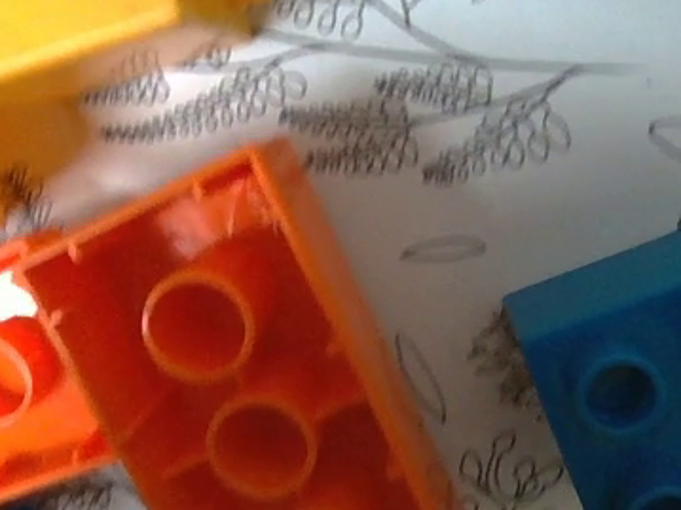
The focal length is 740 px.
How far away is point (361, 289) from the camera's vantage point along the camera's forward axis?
4.02 inches

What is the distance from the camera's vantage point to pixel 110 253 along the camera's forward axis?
0.310 ft

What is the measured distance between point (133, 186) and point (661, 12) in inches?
2.82

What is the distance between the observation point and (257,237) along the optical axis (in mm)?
94

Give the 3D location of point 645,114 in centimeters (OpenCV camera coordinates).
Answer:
(3.8, -1.8, 9.4)

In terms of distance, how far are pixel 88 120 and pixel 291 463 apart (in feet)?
0.176

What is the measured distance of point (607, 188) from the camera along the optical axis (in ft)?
0.315

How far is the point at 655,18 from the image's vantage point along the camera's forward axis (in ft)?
0.299

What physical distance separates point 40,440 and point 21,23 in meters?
0.063

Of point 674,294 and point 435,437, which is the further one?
point 435,437

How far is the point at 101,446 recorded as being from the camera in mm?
101

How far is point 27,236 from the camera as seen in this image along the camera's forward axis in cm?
10.2

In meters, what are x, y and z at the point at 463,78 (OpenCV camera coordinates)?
(0.016, -0.022, 0.095)

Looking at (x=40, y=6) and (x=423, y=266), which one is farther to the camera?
(x=423, y=266)

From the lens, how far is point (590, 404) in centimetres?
8.5

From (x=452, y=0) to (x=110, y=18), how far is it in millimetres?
45

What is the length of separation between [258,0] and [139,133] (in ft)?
0.085

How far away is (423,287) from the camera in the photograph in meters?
0.101

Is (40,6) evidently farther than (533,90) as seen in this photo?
No

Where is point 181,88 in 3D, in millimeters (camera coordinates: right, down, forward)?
(-21, -22, 99)

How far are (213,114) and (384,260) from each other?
0.030 meters
